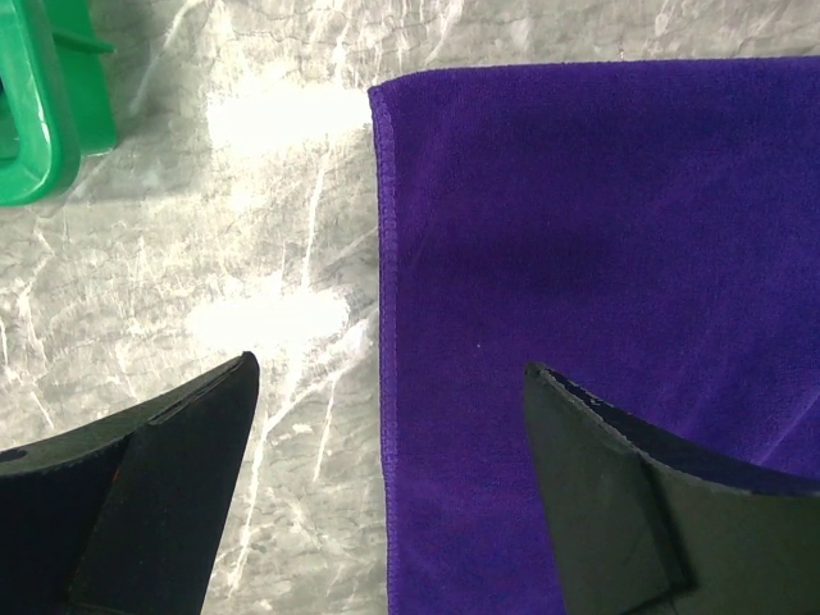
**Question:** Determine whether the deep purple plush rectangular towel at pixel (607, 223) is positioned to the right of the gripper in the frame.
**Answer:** Yep.

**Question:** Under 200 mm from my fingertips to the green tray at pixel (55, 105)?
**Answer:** Yep.

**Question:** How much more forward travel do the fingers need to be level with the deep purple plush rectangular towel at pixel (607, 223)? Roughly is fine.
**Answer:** It's 8 cm.

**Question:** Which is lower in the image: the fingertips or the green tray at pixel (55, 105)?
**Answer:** In the image, the fingertips appear lower than the green tray at pixel (55, 105).

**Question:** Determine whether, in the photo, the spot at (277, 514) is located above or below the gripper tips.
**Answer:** In the photo, the spot at (277, 514) is below the gripper tips.

